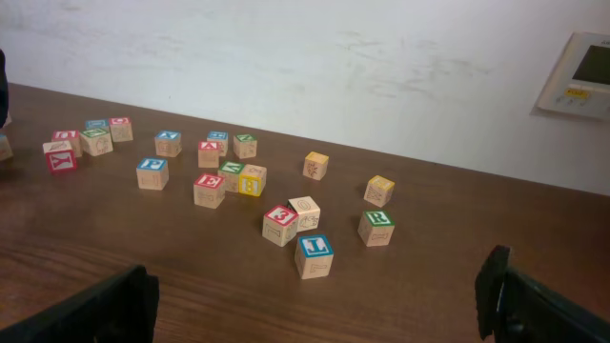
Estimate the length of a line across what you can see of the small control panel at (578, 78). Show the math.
Real size ≈ 12.6 cm
Edge pixels: (573, 114), (586, 33)
Apparent size = √((586 - 573)² + (114 - 33)²) = 82 px
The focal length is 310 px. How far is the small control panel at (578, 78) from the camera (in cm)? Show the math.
Distance = focal length · real size / apparent size = 310 · 12.6 / 82 = 47.6 cm
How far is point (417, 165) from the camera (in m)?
0.596
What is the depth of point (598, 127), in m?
0.531
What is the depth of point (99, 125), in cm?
48.4
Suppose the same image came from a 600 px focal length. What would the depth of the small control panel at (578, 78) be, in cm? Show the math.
Distance = focal length · real size / apparent size = 600 · 12.6 / 82 = 92.2 cm
